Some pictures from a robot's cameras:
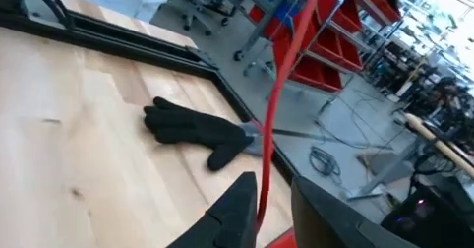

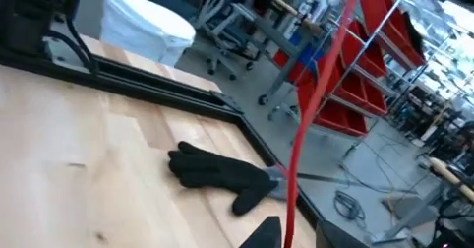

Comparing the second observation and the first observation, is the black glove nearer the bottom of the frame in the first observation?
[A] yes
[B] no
[B] no

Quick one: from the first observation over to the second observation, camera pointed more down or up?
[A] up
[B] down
[A] up

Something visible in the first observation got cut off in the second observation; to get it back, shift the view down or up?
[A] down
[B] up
[A] down

